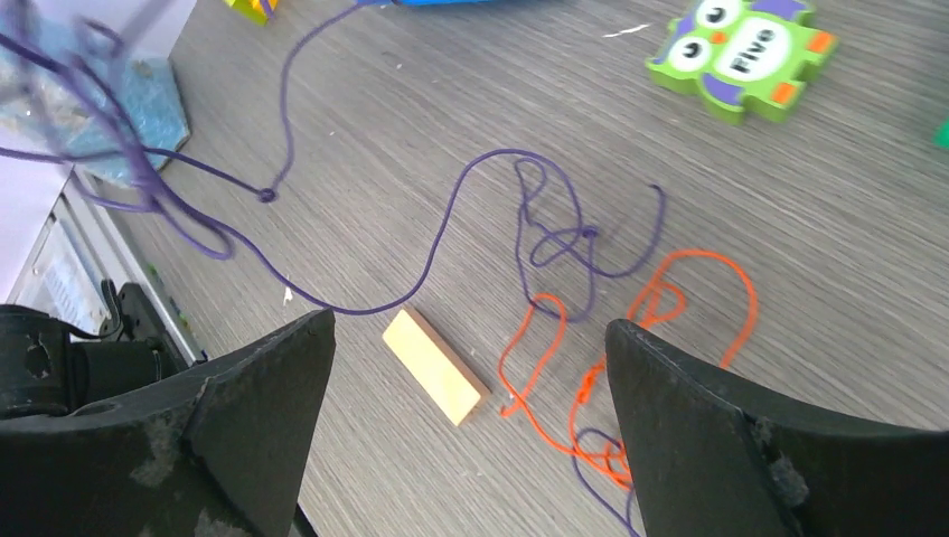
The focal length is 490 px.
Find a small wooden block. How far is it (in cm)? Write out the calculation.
Position in the image: (452, 386)
Opposite edges: (416, 379), (450, 349)
Size in pixels = √((450 - 416)² + (379 - 349)²) = 45 px
Real size ≈ 2.7 cm
Depth = focal length · real size / size in pixels = 490 · 2.7 / 45 = 29.4 cm
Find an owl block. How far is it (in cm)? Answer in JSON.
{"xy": [742, 55], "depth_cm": 22.2}
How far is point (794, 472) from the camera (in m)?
0.062
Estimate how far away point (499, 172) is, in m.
0.297
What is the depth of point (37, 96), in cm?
38.8
